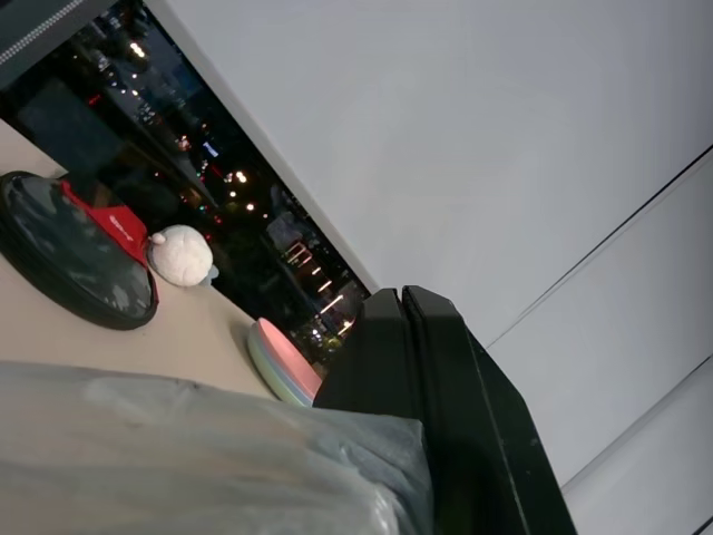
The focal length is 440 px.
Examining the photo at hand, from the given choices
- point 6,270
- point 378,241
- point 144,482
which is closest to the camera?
point 144,482

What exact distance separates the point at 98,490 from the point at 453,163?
1033 millimetres

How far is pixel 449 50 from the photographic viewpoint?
2.924 ft

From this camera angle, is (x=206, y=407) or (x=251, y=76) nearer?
(x=206, y=407)

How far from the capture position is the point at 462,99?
95.0 cm

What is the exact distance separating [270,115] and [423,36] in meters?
0.34

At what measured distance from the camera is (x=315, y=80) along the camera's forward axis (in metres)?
0.84

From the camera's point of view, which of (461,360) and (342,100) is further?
(342,100)

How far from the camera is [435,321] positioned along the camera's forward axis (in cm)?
7.7

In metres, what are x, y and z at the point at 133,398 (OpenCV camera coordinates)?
(-0.035, 0.020, 0.068)

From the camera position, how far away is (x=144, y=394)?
0.235 ft

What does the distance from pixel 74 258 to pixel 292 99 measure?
0.57 meters

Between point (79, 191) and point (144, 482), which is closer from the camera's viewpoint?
point (144, 482)

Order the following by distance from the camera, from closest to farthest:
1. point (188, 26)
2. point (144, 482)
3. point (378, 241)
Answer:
point (144, 482) → point (188, 26) → point (378, 241)

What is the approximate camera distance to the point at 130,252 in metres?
0.51

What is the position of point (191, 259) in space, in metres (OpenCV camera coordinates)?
(-0.225, -0.014, 0.585)

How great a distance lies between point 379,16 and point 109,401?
911 mm

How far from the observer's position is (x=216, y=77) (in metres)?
0.79

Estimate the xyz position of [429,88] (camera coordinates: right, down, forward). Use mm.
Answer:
(146, -379, 915)

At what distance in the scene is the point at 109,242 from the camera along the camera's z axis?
1.557 ft

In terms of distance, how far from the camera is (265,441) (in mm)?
62

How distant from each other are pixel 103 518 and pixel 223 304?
70.8 cm

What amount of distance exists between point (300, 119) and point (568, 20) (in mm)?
625
